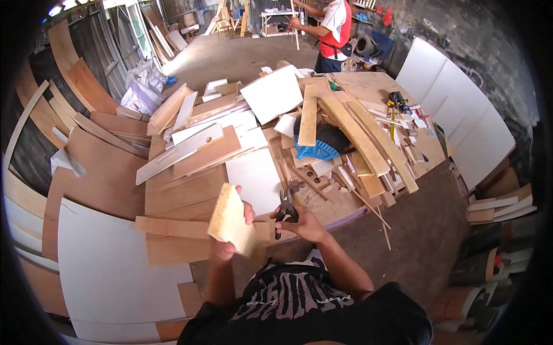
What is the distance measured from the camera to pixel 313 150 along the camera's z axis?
81.2 cm

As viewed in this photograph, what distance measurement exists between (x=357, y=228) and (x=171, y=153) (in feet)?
4.782

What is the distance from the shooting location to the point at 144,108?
171.5cm

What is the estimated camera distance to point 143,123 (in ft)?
5.496

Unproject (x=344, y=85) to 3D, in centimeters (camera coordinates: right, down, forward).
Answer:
(58.4, -68.0, 129.1)

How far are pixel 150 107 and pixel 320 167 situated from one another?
7.163ft

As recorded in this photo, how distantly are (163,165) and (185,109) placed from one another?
1.321ft

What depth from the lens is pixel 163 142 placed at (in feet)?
3.163

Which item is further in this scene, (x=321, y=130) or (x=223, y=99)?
(x=223, y=99)

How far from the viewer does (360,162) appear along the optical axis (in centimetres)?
68.9

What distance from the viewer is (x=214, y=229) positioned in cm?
21.1

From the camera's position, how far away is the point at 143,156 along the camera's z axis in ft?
4.362

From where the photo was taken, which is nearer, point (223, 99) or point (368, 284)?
point (368, 284)

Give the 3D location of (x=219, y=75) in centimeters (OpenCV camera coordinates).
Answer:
(-91.3, -150.0, 256.0)

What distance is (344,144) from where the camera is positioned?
29.97 inches

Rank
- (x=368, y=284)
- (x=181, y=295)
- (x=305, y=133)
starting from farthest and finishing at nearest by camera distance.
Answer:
(x=181, y=295), (x=305, y=133), (x=368, y=284)

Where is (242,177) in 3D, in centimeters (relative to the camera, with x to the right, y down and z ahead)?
(-17.4, 6.3, 96.4)

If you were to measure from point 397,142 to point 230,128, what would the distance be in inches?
41.25

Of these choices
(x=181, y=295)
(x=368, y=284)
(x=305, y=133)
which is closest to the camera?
(x=368, y=284)

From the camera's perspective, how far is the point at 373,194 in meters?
0.609

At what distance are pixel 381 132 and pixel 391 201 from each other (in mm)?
452

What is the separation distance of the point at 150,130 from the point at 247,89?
751mm

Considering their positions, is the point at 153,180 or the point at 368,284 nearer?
the point at 368,284
